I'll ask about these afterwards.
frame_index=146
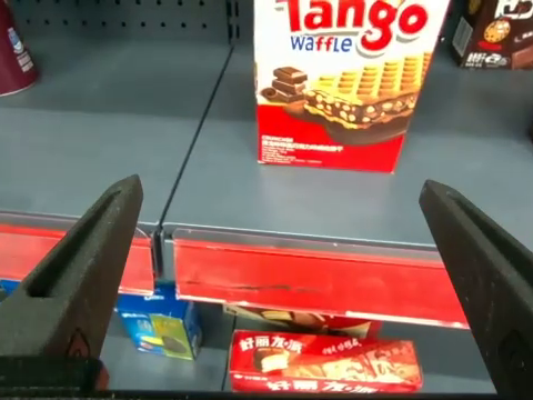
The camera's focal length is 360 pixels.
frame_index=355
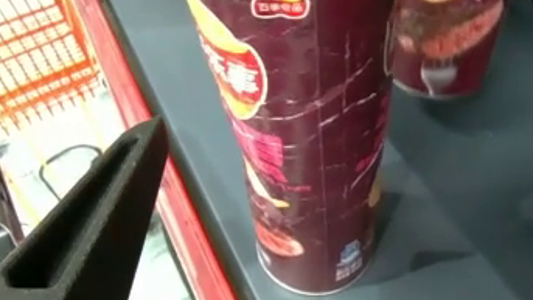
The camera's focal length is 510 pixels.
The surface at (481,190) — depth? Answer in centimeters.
30.0 centimetres

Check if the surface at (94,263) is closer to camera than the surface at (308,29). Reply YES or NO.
YES

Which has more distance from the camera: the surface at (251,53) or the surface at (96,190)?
The surface at (251,53)

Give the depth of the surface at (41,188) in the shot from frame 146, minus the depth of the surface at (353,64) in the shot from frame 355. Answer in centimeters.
10.4 centimetres

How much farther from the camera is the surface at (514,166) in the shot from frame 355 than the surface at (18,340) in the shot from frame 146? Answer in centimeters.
24.3 centimetres

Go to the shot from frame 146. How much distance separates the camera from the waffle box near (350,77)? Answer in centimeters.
20.8 centimetres

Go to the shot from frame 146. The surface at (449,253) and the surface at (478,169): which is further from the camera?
The surface at (478,169)

